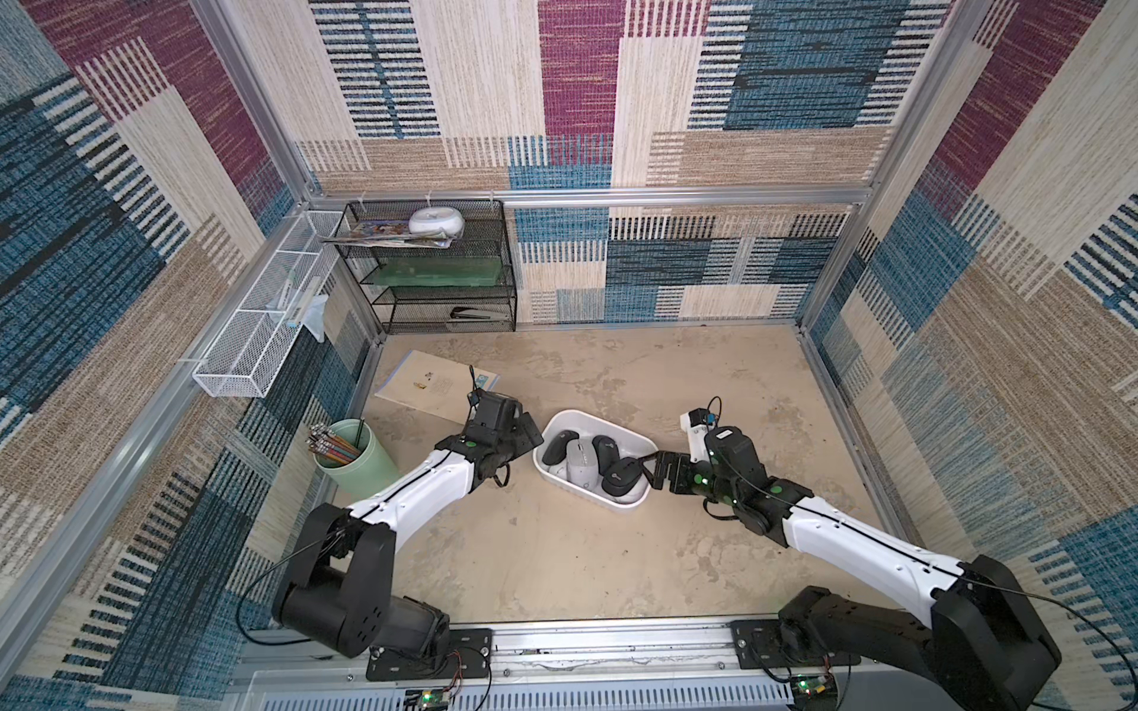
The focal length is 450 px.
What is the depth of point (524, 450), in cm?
81.6
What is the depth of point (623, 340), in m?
1.203
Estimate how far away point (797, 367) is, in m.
1.144
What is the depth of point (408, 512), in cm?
49.2
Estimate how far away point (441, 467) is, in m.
0.592
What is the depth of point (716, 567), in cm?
83.6
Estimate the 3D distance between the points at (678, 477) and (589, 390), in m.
0.397
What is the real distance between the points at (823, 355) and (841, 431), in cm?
25.0
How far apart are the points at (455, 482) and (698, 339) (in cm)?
82.2
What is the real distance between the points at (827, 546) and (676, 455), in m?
0.259
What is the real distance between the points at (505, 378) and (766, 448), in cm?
63.2
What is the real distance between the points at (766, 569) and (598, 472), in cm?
35.7
